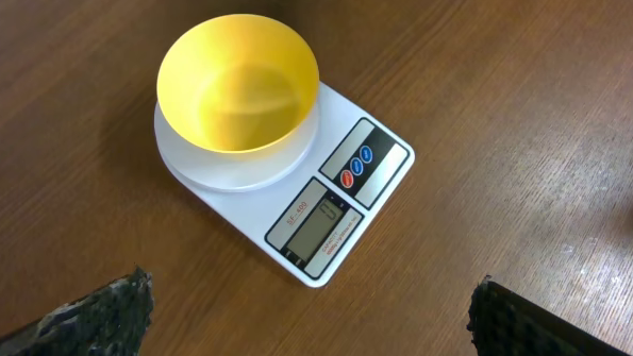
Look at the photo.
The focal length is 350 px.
[request] What's the z-distance of pixel (131,35) from the camera in centimetres? Use a full sentence.
[reply] The camera is separated from pixel (131,35) by 37.0 centimeters.
[request] How much is the distance from pixel (131,35) to pixel (360,44) in centimetres? Use a full sentence.
[reply] The segment joining pixel (131,35) and pixel (360,44) has a length of 24.7 centimeters.
[request] distance from camera to pixel (227,176) in centimetres? Use a full sentence.
[reply] The camera depth at pixel (227,176) is 28.1 centimeters.
